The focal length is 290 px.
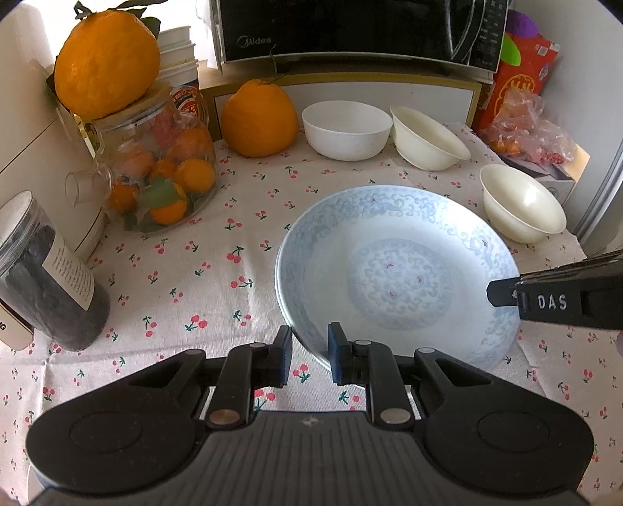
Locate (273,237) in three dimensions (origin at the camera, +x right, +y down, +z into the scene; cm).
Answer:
(-3.1, -2.4, 25.7)

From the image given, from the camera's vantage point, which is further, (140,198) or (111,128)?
(140,198)

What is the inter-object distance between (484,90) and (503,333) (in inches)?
25.92

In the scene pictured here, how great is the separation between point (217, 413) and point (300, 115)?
42.9 cm

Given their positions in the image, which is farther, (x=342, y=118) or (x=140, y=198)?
(x=342, y=118)

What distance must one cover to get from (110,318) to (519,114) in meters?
0.844

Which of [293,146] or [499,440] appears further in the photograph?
[293,146]

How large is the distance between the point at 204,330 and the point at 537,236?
1.019ft

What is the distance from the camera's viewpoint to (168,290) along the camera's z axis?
21.9 centimetres

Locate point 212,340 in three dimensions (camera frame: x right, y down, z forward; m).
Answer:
(-0.068, 0.054, 0.193)

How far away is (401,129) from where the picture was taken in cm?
29.1

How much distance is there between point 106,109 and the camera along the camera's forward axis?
16.3cm

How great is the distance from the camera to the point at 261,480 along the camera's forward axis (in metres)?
0.041

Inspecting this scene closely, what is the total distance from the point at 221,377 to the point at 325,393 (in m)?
0.113

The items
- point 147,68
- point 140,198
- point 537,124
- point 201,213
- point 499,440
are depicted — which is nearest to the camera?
point 499,440

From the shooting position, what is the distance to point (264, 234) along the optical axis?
25.8 cm

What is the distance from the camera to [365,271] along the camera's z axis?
21.3 centimetres

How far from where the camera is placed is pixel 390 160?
1.114 feet

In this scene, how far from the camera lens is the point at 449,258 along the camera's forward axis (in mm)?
216

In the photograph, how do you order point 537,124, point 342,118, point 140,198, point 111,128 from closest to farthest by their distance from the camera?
1. point 111,128
2. point 140,198
3. point 342,118
4. point 537,124

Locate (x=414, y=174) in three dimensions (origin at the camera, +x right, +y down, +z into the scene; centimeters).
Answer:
(12.7, -10.7, 32.1)

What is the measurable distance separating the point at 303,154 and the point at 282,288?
23.3 cm

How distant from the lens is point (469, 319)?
0.606 ft
